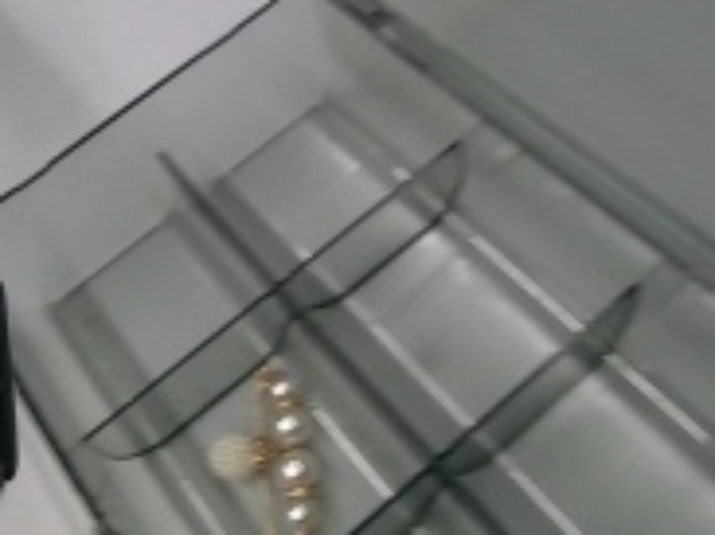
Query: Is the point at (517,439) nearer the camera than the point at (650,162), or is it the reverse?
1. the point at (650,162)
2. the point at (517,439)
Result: 2. the point at (517,439)
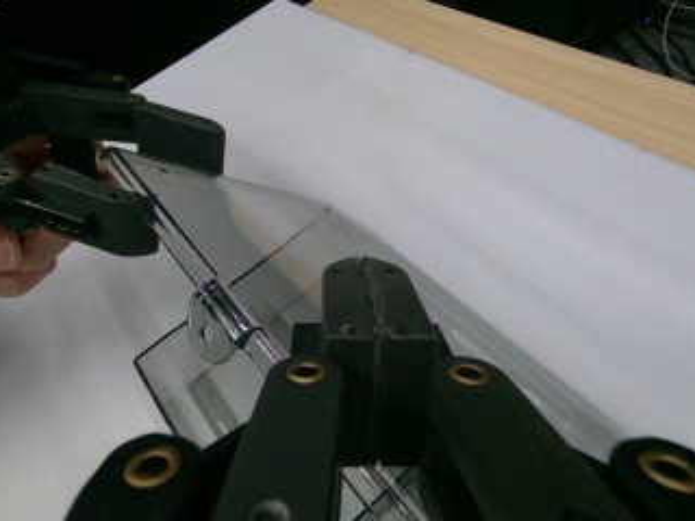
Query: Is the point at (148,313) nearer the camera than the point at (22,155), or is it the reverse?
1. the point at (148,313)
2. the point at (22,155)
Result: 2. the point at (22,155)
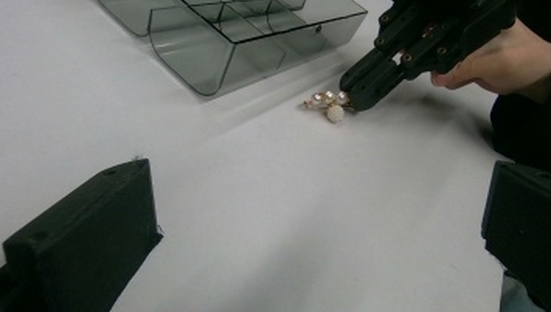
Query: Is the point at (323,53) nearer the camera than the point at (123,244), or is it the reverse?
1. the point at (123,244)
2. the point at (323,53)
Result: 1. the point at (123,244)
